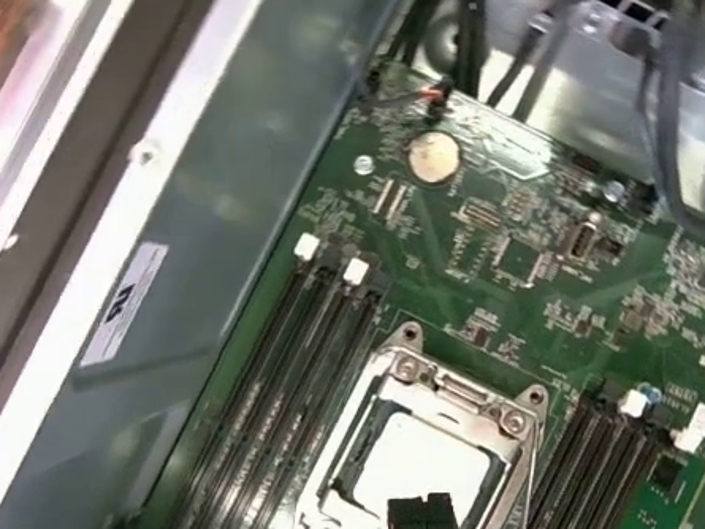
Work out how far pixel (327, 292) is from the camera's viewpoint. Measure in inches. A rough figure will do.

10 inches

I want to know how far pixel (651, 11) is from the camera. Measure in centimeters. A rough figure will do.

25 centimeters

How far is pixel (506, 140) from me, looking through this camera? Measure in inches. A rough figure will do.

10 inches

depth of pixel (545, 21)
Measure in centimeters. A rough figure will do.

26 centimeters

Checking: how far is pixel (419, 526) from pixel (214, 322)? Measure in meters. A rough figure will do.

0.12 meters

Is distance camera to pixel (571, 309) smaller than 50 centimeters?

yes

